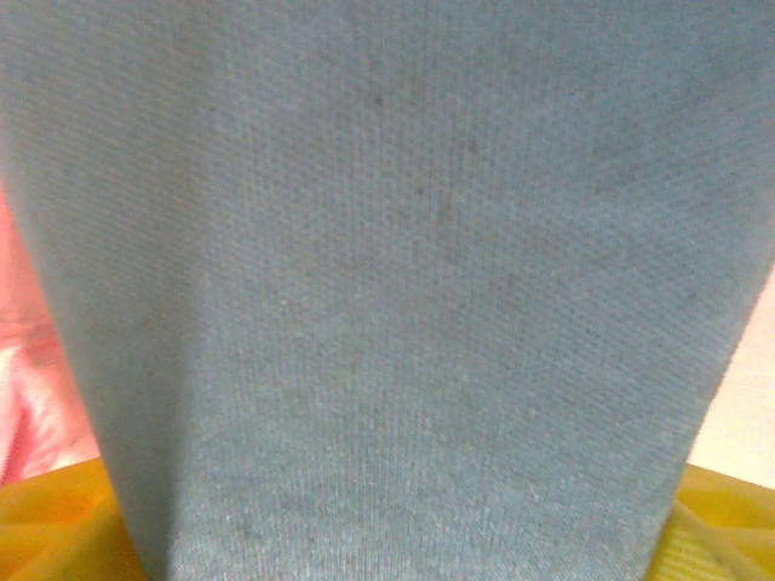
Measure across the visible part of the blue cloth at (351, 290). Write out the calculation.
Real size ≈ 8.0 cm
Edges: (45, 290), (759, 290)
Size in the image = 759 − 45 = 714 px
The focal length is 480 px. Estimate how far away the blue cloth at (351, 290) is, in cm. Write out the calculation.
Depth = focal length × real size ÷ size in the image = 480 × 8.0 ÷ 714 = 5.4 cm
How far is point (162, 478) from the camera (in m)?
0.059
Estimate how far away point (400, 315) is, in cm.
5.4
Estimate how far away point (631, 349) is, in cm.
5.4
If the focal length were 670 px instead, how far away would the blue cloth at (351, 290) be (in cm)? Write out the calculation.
Depth = focal length × real size ÷ size in the image = 670 × 8.0 ÷ 714 = 7.5 cm
